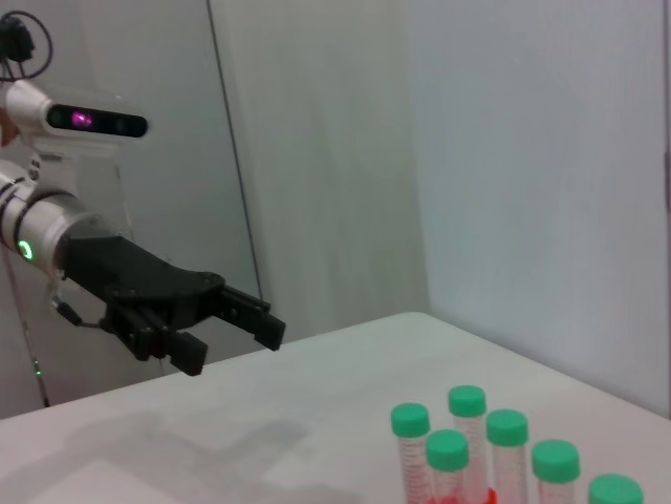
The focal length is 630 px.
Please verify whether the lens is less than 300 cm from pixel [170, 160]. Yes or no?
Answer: Yes.
